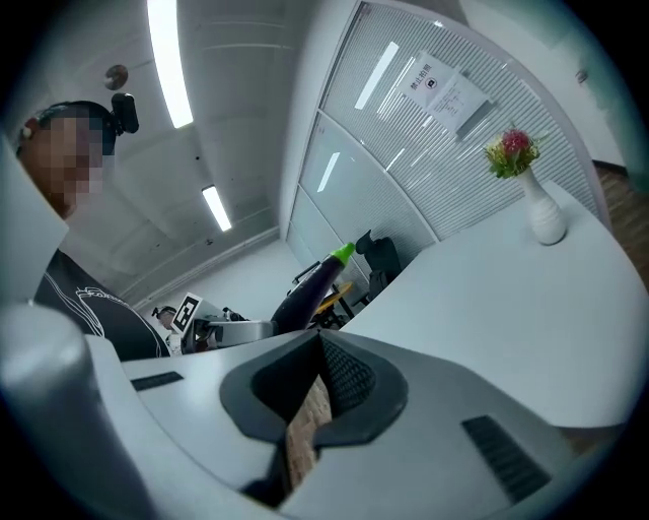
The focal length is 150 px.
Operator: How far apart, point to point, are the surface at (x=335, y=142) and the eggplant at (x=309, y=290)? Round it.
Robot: ~6 feet.
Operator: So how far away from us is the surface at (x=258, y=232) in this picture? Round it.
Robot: ~15 feet.
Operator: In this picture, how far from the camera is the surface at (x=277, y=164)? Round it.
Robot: ~8 feet.
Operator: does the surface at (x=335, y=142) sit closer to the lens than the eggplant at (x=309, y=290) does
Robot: No.
